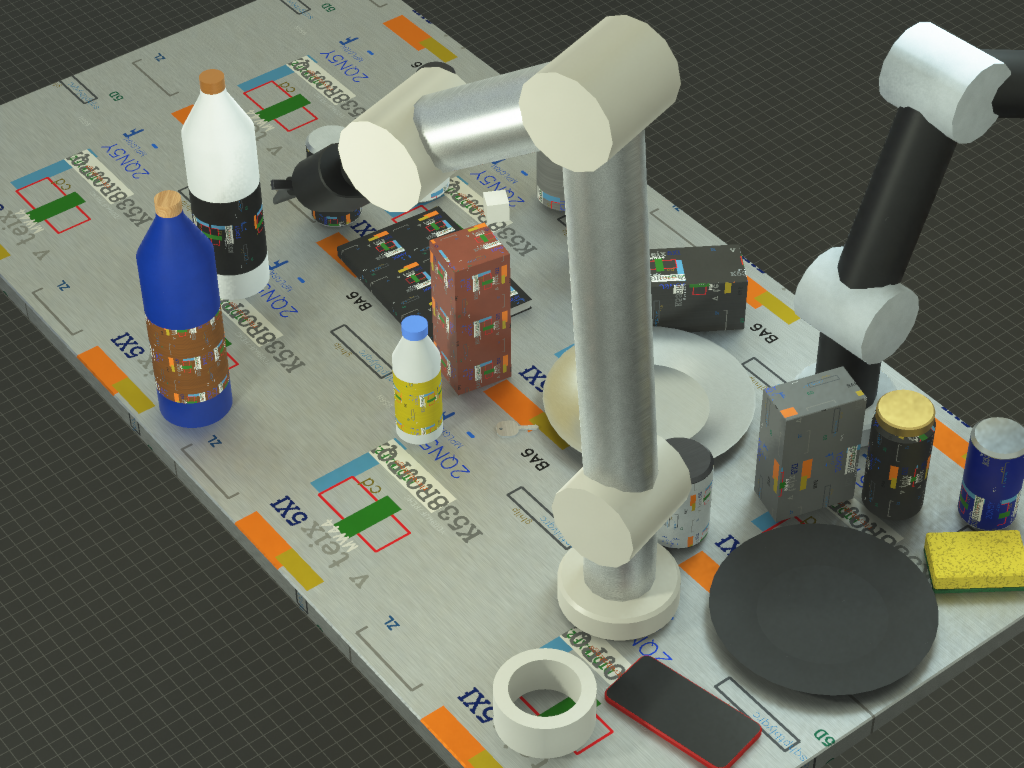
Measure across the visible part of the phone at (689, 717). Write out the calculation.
Actual size ≈ 15.7 cm
Edge pixels: (621, 675), (744, 752)
Size in the image = √((744 - 621)² + (752 - 675)²) = 145 px
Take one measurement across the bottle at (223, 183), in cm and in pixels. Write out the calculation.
Actual size ≈ 8.7 cm
Edge pixels: (188, 188), (259, 179)
Size in the image = √((259 - 188)² + (188 - 179)²) = 72 px
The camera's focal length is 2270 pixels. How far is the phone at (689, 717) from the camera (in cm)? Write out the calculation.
Depth = focal length · actual size / size in the image = 2270 · 15.7 / 145 = 245.8 cm
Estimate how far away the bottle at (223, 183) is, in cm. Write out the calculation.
Depth = focal length · actual size / size in the image = 2270 · 8.7 / 72 = 274.3 cm
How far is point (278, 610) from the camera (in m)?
3.51
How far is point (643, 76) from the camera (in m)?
2.04
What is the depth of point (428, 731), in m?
2.37
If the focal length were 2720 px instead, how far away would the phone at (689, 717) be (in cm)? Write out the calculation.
Depth = focal length · actual size / size in the image = 2720 · 15.7 / 145 = 294.5 cm
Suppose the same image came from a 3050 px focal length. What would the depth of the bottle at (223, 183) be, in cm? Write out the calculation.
Depth = focal length · actual size / size in the image = 3050 · 8.7 / 72 = 368.5 cm
